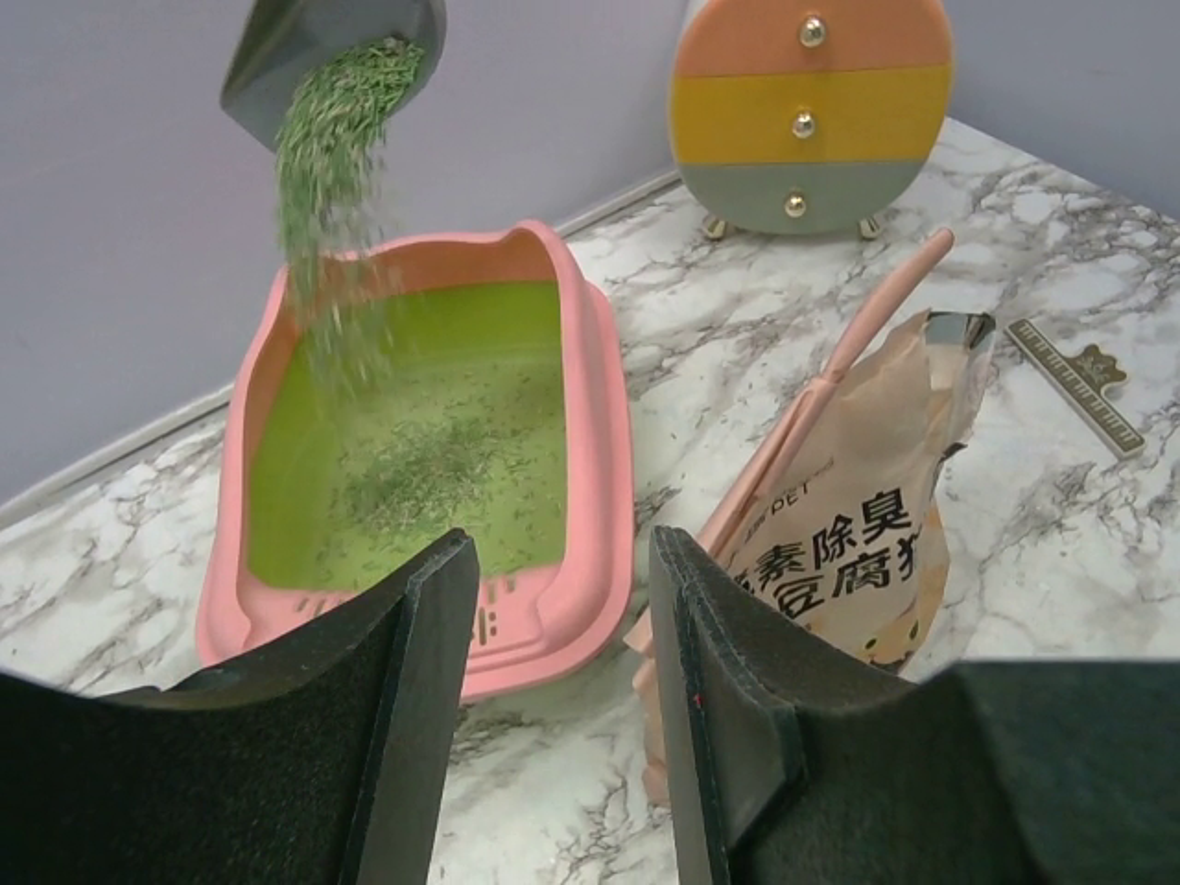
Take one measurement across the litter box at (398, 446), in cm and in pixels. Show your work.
True size ≈ 27.1 cm
Edge pixels: (227, 424), (631, 478)
Size in pixels = √((631 − 227)² + (478 − 424)²) = 408 px
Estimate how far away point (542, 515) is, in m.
0.562
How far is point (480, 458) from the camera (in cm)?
60.4
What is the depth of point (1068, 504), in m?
0.516
